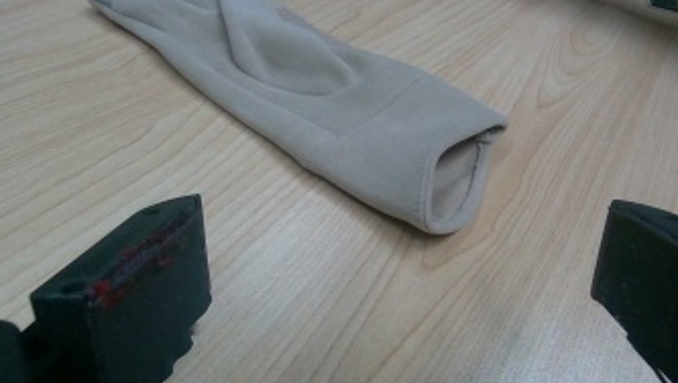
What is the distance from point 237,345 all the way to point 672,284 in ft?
0.355

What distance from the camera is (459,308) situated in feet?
0.468

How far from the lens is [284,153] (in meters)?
0.189

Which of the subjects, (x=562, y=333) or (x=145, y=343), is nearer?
(x=145, y=343)

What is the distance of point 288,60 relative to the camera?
0.224 m

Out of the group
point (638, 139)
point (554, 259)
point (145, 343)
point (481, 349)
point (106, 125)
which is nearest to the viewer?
point (145, 343)

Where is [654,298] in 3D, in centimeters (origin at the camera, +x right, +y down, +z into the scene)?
(5.6, 1.9, 7.5)

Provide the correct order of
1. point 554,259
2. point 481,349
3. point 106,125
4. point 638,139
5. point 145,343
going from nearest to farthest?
point 145,343, point 481,349, point 554,259, point 106,125, point 638,139

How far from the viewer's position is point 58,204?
16.1cm

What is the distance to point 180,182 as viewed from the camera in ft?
0.569

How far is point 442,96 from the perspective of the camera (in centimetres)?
20.5

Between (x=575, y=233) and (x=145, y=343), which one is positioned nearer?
(x=145, y=343)

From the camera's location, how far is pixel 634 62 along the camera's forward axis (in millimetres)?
271

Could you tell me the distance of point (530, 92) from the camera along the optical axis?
0.780ft

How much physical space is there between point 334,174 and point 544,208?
3.43 inches

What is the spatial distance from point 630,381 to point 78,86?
249mm

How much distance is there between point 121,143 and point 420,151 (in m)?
0.122

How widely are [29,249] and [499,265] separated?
0.522 feet

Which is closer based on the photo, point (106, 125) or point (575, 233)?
point (575, 233)

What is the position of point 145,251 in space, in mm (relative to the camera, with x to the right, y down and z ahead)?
(-32, 10, 74)

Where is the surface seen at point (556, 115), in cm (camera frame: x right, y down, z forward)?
(11.3, -4.0, 22.4)

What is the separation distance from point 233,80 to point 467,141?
11.5cm

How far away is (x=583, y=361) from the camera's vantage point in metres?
0.132
